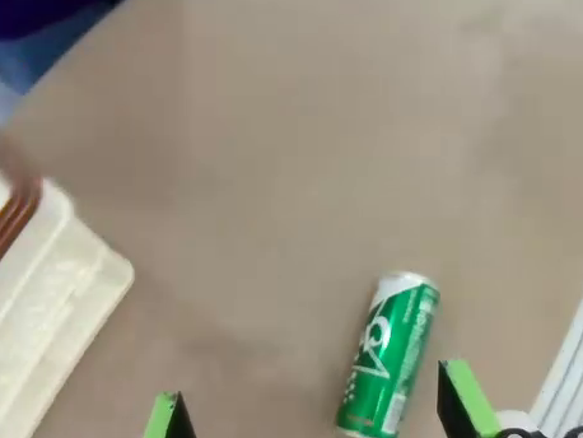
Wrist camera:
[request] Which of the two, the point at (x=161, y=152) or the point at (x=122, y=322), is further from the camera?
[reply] the point at (x=161, y=152)
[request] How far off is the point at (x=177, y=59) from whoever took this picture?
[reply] 45.2 centimetres
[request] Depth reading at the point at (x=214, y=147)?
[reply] 42.4 centimetres
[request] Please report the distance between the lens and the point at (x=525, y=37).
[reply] 56.7 centimetres
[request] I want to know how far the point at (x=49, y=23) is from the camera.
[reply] 51.1 centimetres
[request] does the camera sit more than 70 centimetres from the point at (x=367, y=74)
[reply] no
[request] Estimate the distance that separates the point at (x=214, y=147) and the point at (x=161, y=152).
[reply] 5.0 centimetres
